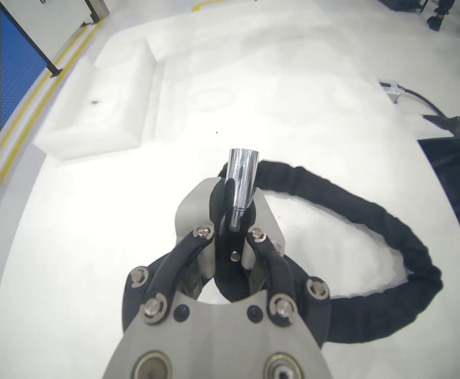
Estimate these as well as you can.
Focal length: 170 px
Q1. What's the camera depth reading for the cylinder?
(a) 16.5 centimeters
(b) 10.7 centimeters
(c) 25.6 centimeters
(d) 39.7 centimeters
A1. (b) 10.7 centimeters

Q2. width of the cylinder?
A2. 1.9 centimeters.

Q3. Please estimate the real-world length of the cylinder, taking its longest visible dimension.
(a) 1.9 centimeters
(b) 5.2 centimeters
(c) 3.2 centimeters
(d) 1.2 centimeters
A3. (b) 5.2 centimeters

